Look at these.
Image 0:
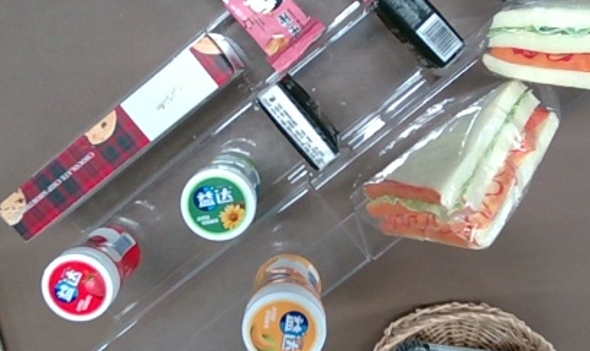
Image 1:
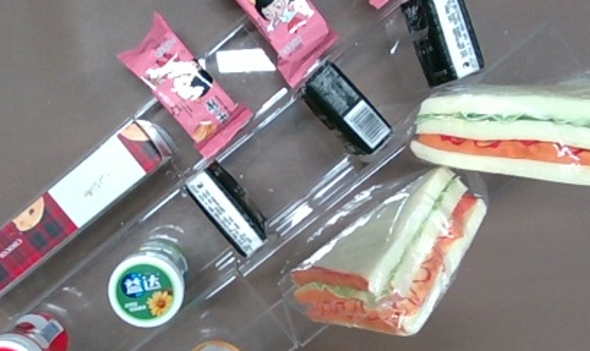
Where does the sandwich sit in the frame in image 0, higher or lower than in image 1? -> Higher
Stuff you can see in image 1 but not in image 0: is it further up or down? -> Up
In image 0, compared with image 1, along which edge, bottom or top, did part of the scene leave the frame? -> Top
